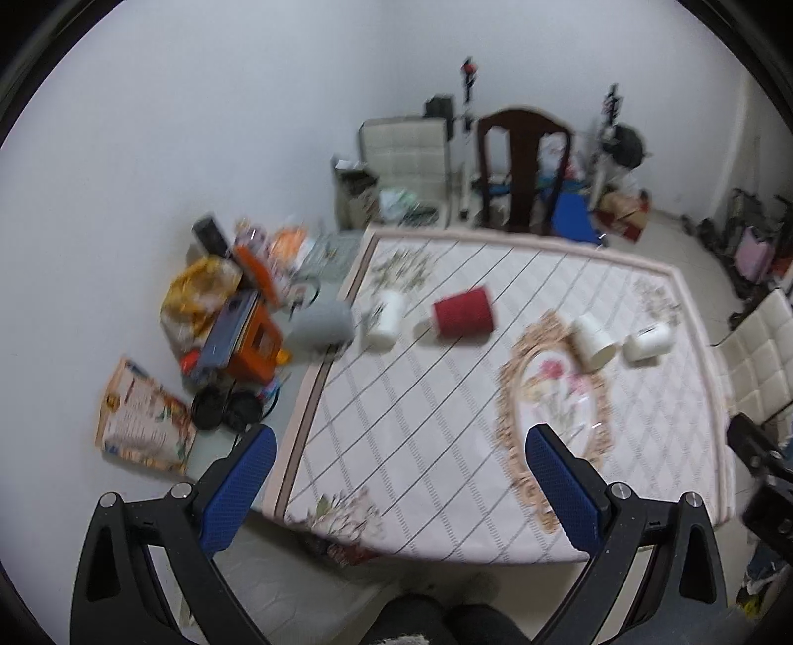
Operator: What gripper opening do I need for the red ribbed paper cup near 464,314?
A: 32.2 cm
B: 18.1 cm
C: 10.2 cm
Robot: C
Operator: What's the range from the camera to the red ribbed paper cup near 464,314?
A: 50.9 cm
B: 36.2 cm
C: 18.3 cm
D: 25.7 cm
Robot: A
